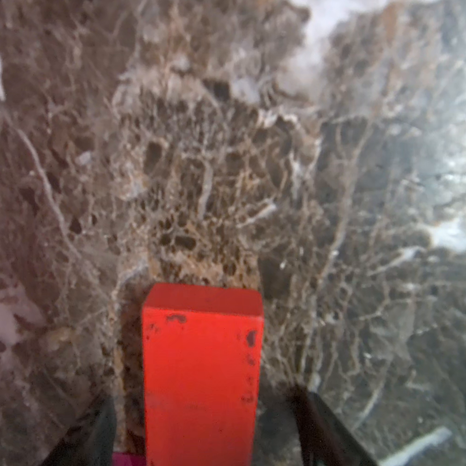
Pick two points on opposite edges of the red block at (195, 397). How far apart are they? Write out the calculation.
Actual size ≈ 2.9 cm
Edges: (144, 393), (257, 402)
Size in the image = √((257 - 144)² + (402 - 393)²) = 113 px
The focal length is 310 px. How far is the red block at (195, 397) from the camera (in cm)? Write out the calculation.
Depth = focal length × actual size / size in the image = 310 × 2.9 / 113 = 8.0 cm
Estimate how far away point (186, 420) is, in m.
0.08
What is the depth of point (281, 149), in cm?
7.7
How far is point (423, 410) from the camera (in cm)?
9.2
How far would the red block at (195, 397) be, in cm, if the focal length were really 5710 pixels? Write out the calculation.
Depth = focal length × actual size / size in the image = 5710 × 2.9 / 113 = 146.5 cm
